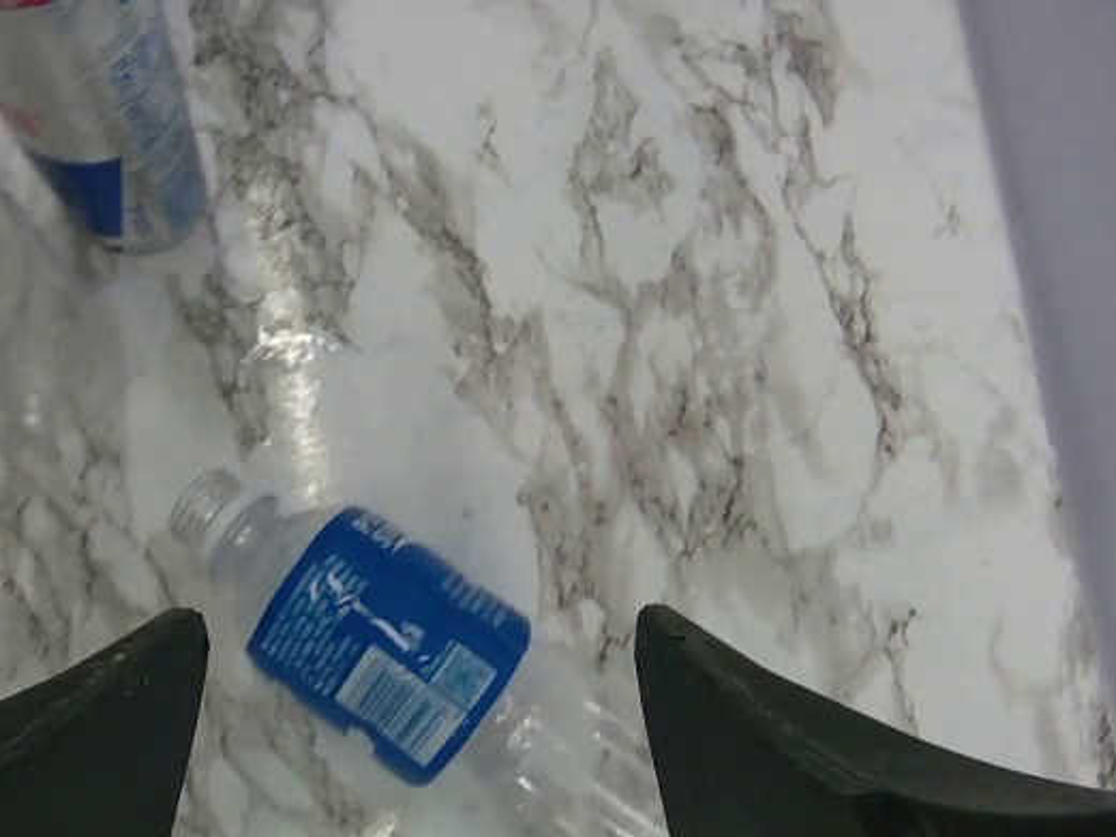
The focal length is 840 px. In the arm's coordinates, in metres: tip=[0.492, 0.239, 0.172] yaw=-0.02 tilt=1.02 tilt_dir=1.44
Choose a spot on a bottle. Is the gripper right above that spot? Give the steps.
Bottle: at (386, 641)
Going straight down, the gripper lands at: (373, 632)
Offset right in the image ≈ 0.003 m
Offset up in the image ≈ -0.003 m
Image right, in the arm's axes = (cos(yaw), sin(yaw)) = (cos(-0.02), sin(-0.02)) = (1.000, -0.020)
Image up, in the arm's axes = (-sin(yaw), cos(yaw)) = (0.020, 1.000)
Move = offset right · image right + offset up · image up = 0.003 · (1.000, -0.020) + (-0.003) · (0.020, 1.000) = (0.003, -0.003) m
Goal = tip + move = (0.492, 0.239) + (0.003, -0.003) = (0.495, 0.236) m
Distance to move = √(0.003² + (-0.003)²) = 0.004 m
Lined up (within 0.02 m)? 0.004 < 0.02, so yes
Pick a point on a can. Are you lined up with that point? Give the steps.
Can: at (82, 73)
Going straight down, the gripper lands at: (373, 632)
Offset right in the image ≈ -0.076 m
Offset up in the image ≈ 0.135 m
Image right, in the arm's axes = (cos(yaw), sin(yaw)) = (cos(-0.02), sin(-0.02)) = (1.000, -0.020)
Image up, in the arm's axes = (-sin(yaw), cos(yaw)) = (0.020, 1.000)
Move = offset right · image right + offset up · image up = -0.076 · (1.000, -0.020) + 0.135 · (0.020, 1.000) = (-0.073, 0.137) m
Goal = tip + move = (0.492, 0.239) + (-0.073, 0.137) = (0.419, 0.376) m
Distance to move = √((-0.073)² + 0.137²) = 0.155 m
Lined up (within 0.02 m)? 0.155 ≥ 0.02, so no
